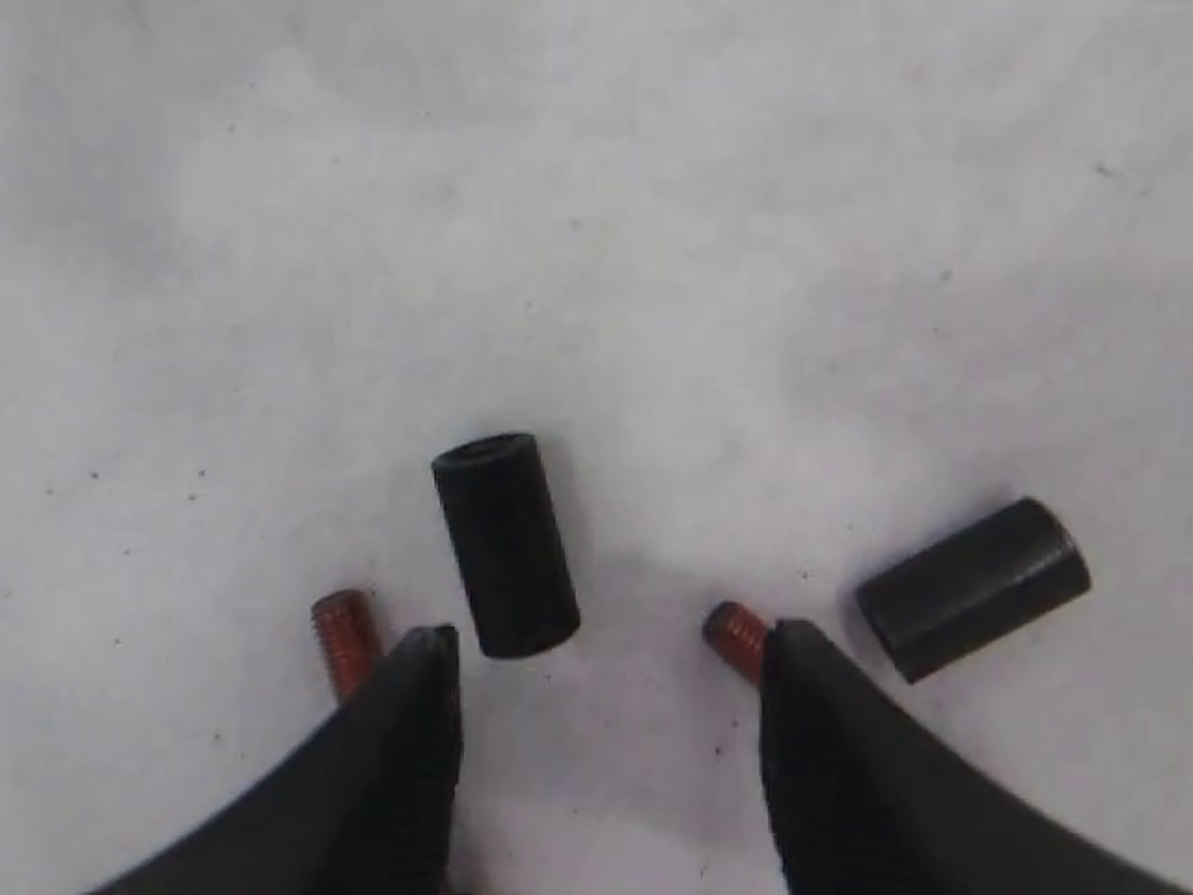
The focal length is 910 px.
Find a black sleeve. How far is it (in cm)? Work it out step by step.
Position in the image: (506, 541)
Opposite edges: (479, 439), (537, 653)
Apparent size = √((537 − 479)² + (653 − 439)²) = 222 px
True size ≈ 3.8 cm
Depth = focal length × true size / apparent size = 910 × 3.8 / 222 = 15.6 cm
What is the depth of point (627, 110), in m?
0.149
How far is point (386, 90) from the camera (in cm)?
14.8
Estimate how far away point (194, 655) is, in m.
0.172
